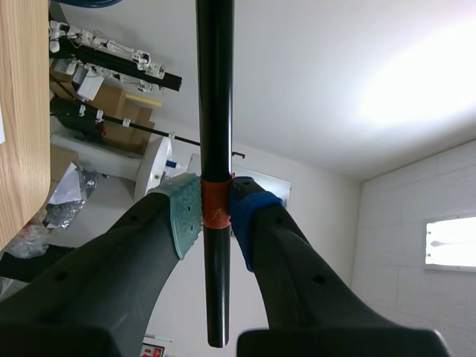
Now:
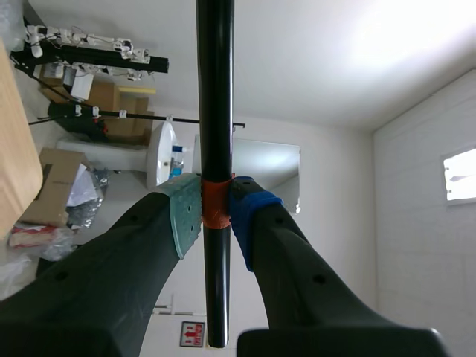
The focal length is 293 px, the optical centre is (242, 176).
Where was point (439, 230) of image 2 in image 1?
[413, 291]
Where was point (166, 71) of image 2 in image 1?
[177, 89]
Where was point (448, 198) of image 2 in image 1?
[427, 261]
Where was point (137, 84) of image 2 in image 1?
[145, 94]
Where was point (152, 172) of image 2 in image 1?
[143, 182]
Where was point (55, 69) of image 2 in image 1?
[67, 65]
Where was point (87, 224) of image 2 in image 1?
[64, 225]
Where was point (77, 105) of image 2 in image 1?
[82, 106]
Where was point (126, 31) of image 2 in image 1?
[147, 44]
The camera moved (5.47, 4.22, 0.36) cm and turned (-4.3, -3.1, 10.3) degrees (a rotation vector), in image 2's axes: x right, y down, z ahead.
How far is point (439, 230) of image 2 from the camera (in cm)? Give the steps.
Same point in image 1: (413, 291)
Lens distortion: small
Corrected for the turn = (413, 291) rotated by (4.3, 3.1, -10.3) degrees = (447, 236)
Disparity in x = 447 - 439 = 8 px, too small to triangulate
Depth by eye ≈ 187.0 cm
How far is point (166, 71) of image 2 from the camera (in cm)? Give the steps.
Same point in image 1: (177, 89)
Lens distortion: small
Corrected for the turn = (177, 89) rotated by (4.3, 3.1, -10.3) degrees = (175, 78)
Disparity in x = 175 - 166 = 9 px, too small to triangulate
Depth by eye ≈ 163.0 cm
